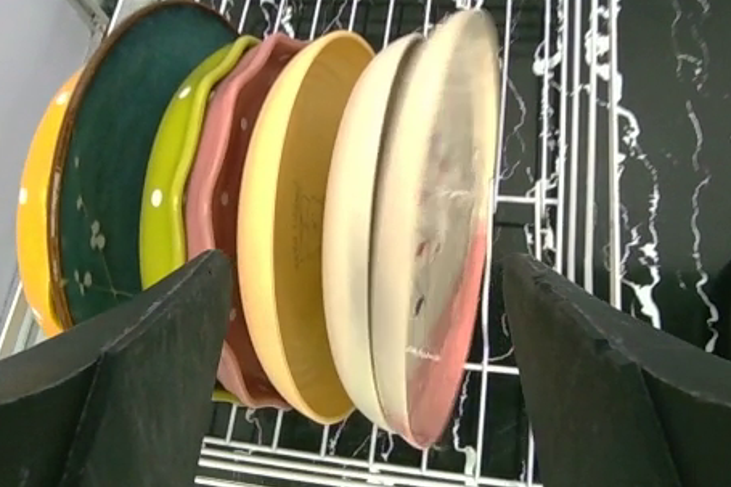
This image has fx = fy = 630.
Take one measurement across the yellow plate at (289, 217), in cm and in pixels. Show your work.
Actual size ≈ 15.8 cm
Edges: (290, 405), (310, 43)
Apparent size = √((310 − 290)² + (405 − 43)²) = 363 px
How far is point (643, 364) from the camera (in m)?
0.082
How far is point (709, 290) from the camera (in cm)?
39.5
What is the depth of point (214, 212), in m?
0.249
